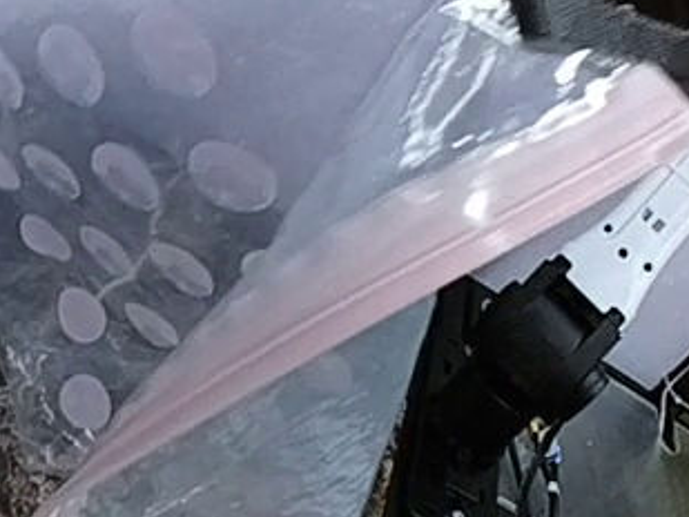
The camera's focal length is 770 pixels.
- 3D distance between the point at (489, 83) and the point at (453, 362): 49.7cm
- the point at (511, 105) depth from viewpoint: 11.8cm
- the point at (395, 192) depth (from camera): 11.5cm
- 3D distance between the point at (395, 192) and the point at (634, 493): 58.9cm
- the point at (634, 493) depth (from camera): 60.9cm
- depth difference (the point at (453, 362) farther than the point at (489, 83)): 48.1cm
